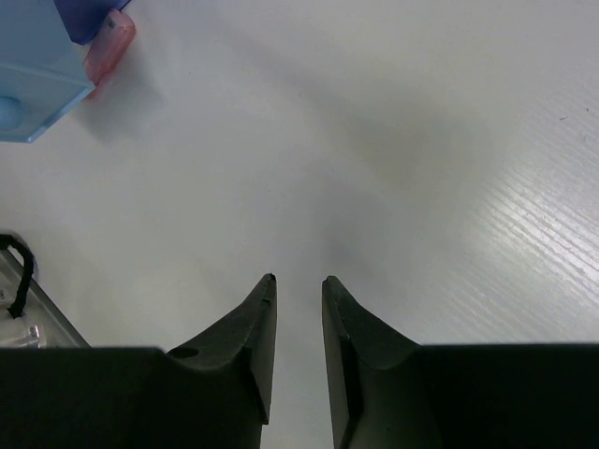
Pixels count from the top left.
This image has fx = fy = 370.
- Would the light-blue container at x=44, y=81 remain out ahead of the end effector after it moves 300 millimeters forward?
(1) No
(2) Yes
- (1)
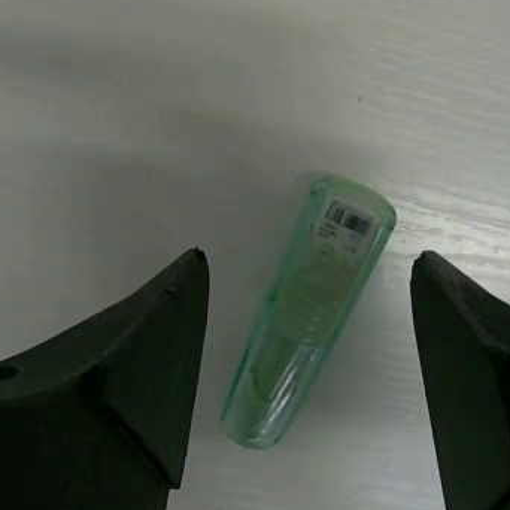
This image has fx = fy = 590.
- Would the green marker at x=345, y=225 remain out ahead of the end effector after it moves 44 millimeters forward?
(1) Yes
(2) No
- (2)
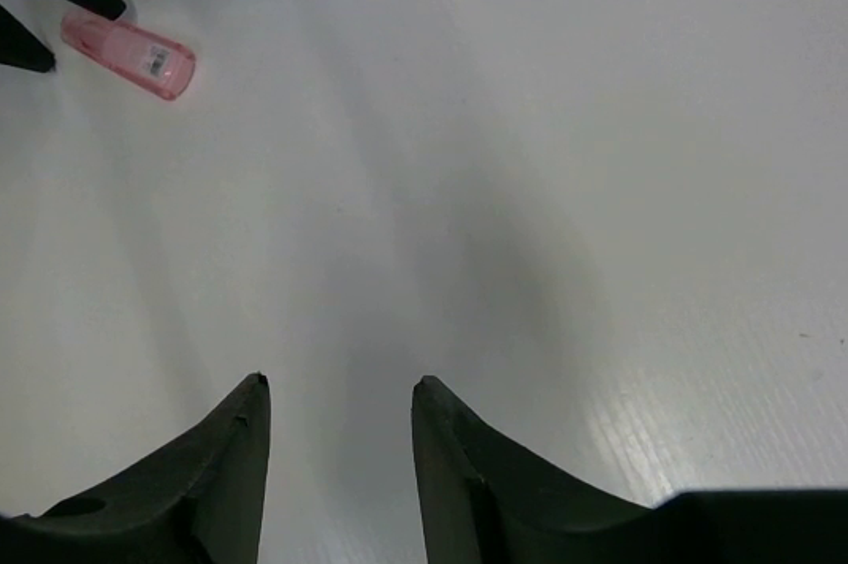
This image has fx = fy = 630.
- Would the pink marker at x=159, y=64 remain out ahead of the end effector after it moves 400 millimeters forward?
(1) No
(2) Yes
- (1)
